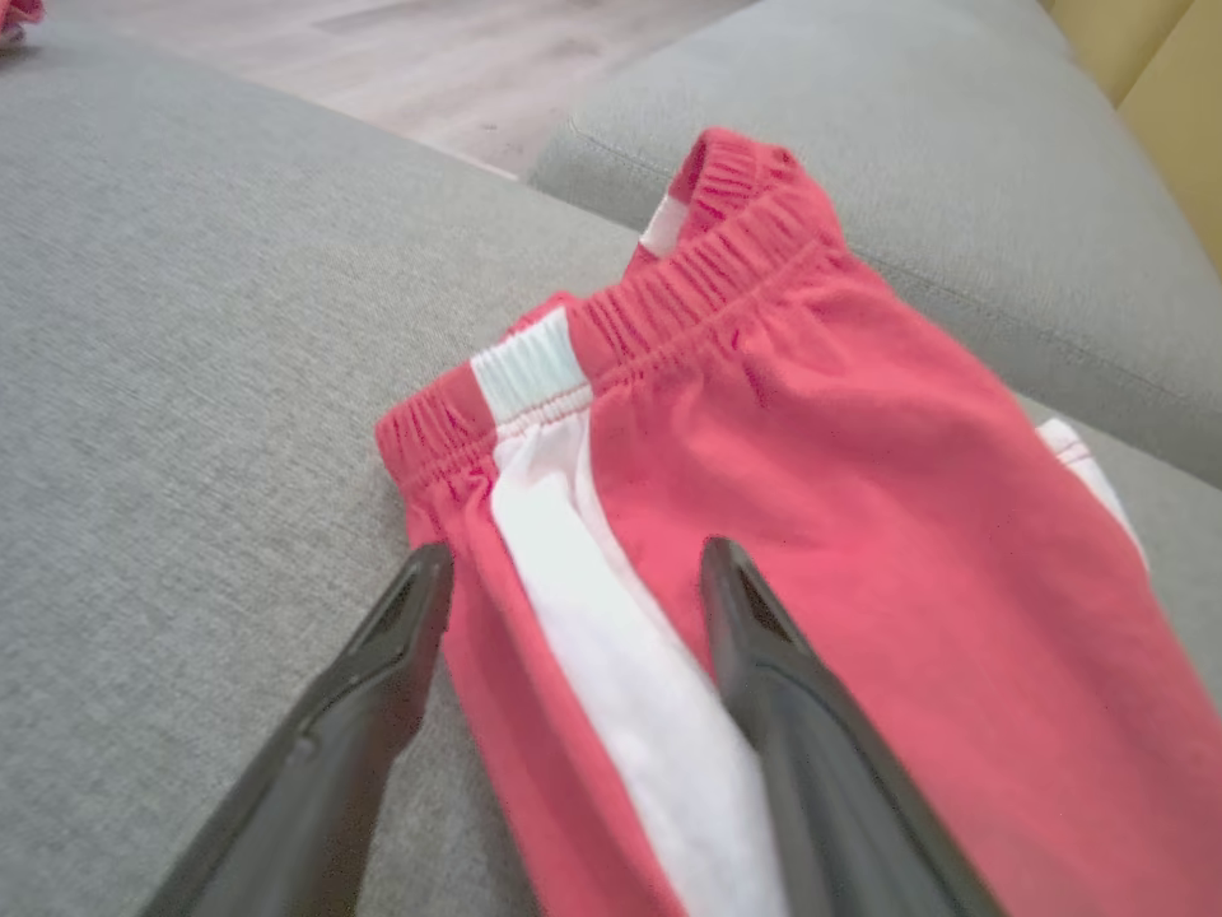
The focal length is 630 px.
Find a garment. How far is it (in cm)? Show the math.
Location: (733, 399)
Edges: (490, 774), (1082, 484)
Size in pixels = √((1082 − 490)² + (774 − 484)²) = 659 px
True size ≈ 10.9 cm
Distance = focal length × true size ÷ size in pixels = 630 × 10.9 ÷ 659 = 10.4 cm
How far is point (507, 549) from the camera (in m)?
0.103
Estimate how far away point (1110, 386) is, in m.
0.378
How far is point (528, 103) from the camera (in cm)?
132.0
